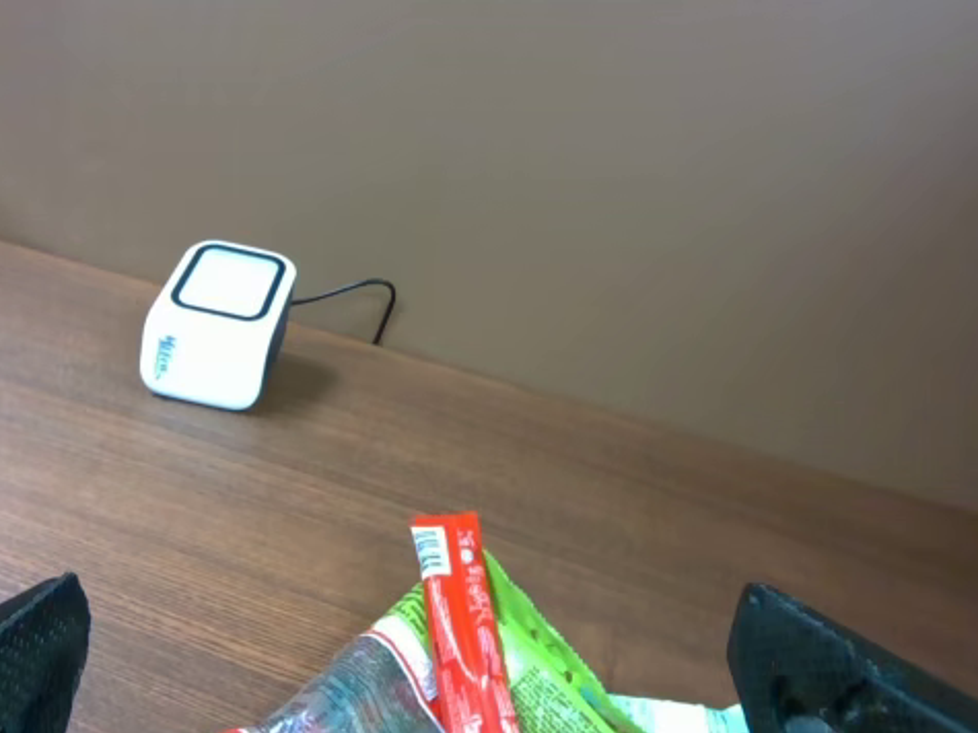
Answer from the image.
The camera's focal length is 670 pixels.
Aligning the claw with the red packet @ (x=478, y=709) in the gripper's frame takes 0.026 m right and 0.154 m down.
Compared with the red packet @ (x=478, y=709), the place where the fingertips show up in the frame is higher.
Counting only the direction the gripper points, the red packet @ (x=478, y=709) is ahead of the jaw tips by 0.107 m.
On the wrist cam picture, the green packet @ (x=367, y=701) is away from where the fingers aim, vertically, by 0.159 m down.
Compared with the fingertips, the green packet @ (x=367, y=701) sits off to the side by 0.017 m left.
